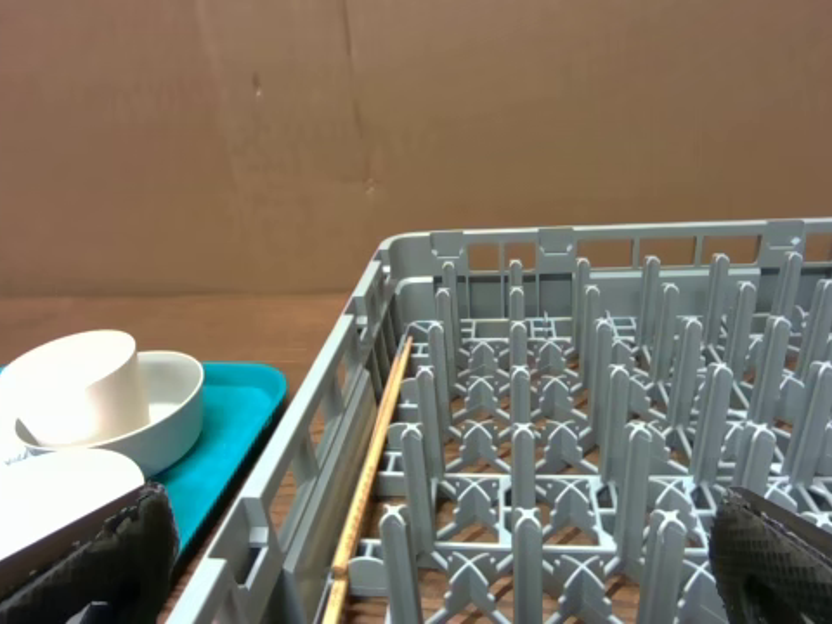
Give me the fingertip distance to the cup. (in m) Format: JSON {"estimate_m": 0.320}
Please tell me if, in the camera image, the end effector must shift up or down to be aimed at the thin wooden stick. Format: JSON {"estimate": "down"}
How far does the hand need to go straight ahead to be even with the thin wooden stick? (in m) Format: JSON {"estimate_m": 0.140}
Which direction, left or right, aligns the end effector with the thin wooden stick? Format: JSON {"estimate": "left"}
